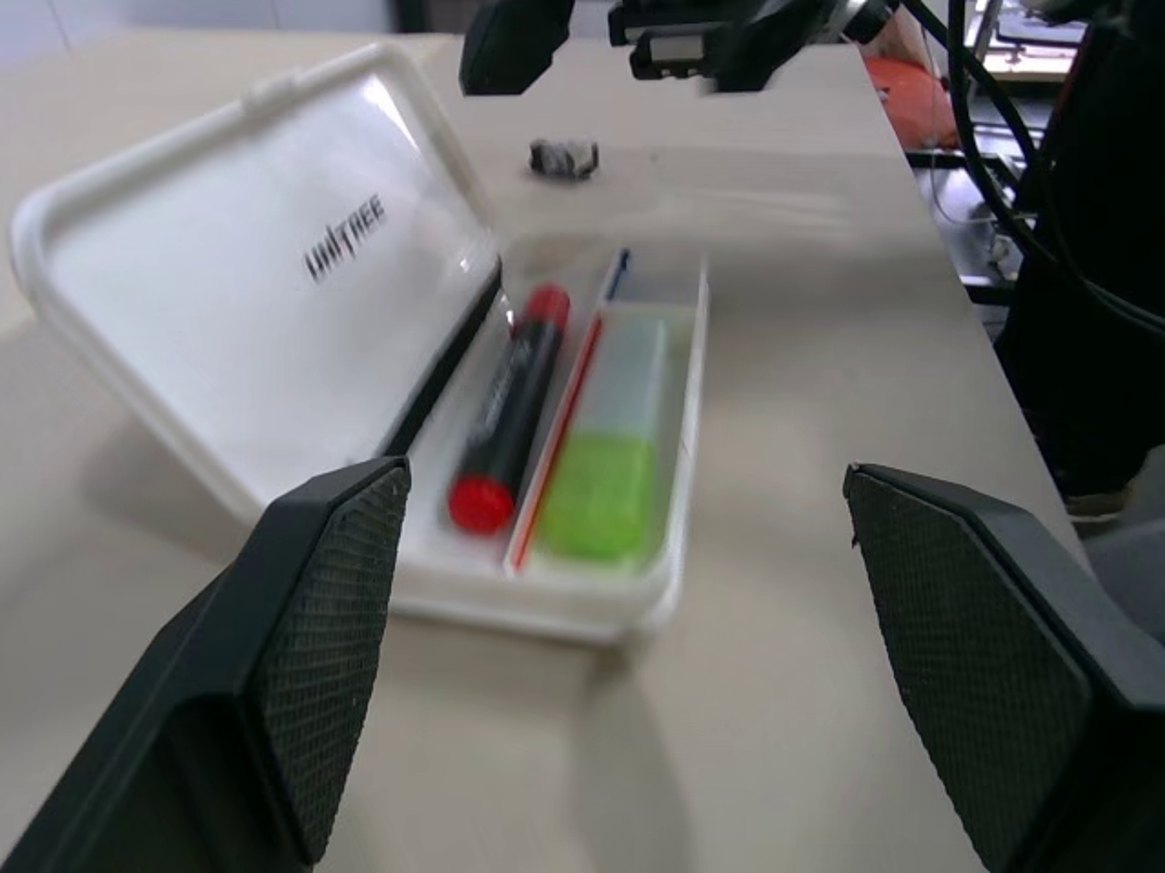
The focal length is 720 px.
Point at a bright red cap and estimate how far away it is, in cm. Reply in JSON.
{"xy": [479, 501], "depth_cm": 18.8}
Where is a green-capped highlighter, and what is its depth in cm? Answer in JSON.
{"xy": [596, 508], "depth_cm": 18.4}
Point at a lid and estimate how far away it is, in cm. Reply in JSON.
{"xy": [264, 271], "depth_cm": 17.5}
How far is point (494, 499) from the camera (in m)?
0.188
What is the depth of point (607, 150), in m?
0.444
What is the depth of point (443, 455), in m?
0.218
